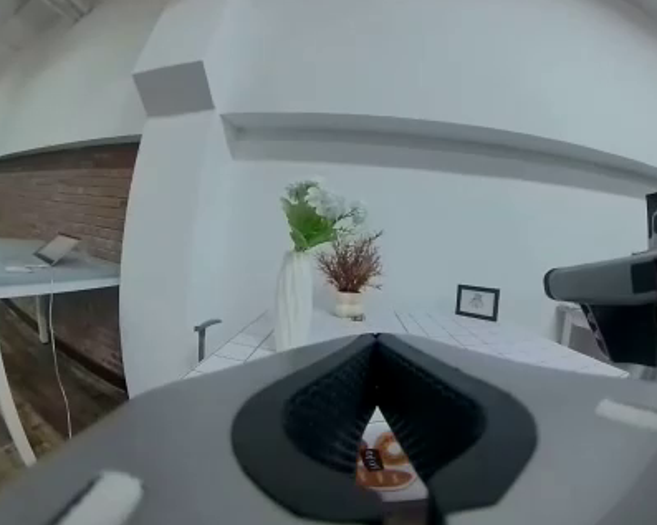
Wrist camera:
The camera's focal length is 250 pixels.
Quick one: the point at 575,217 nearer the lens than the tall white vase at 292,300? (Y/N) N
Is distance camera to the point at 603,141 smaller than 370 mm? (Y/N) N
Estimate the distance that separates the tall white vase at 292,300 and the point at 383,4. 132.6 cm
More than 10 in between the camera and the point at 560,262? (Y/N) Y
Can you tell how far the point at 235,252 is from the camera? 110.6 cm
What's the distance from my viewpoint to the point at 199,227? 95.9 cm
